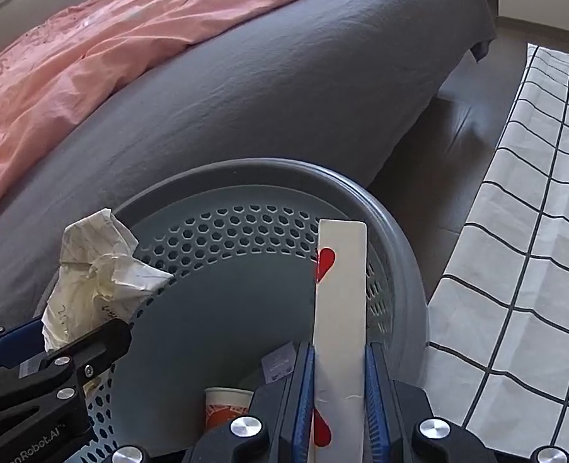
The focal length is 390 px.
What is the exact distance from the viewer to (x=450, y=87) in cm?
119.7

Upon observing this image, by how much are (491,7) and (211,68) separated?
191.1 cm

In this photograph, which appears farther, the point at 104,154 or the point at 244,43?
the point at 244,43

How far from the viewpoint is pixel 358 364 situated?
0.111 metres

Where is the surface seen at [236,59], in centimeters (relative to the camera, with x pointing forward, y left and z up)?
(42.6, 6.1, 20.3)

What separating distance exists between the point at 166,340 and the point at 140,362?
0.121 feet

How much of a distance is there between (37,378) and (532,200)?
284 millimetres

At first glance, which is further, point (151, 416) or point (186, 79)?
point (186, 79)

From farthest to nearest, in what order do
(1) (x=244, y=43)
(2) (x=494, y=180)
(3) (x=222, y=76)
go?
(1) (x=244, y=43), (3) (x=222, y=76), (2) (x=494, y=180)

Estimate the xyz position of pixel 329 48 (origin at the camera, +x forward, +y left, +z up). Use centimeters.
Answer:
(47.2, -5.3, 24.3)

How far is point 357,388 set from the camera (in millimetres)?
108

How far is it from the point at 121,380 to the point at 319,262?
0.256m

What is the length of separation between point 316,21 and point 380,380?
51.8 centimetres

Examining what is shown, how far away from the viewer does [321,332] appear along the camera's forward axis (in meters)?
0.118

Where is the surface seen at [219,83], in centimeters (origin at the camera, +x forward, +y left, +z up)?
(39.9, 7.4, 16.1)

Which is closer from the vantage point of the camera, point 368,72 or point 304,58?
point 304,58

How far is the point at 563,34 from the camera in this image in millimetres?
1301

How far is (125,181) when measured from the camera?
0.331 metres

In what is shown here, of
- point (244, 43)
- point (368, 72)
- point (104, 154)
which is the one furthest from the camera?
point (368, 72)

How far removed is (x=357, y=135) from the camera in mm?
556

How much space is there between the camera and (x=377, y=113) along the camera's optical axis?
0.586 meters

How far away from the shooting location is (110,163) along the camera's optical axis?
0.338 meters

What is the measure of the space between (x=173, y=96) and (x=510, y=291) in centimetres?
36.5
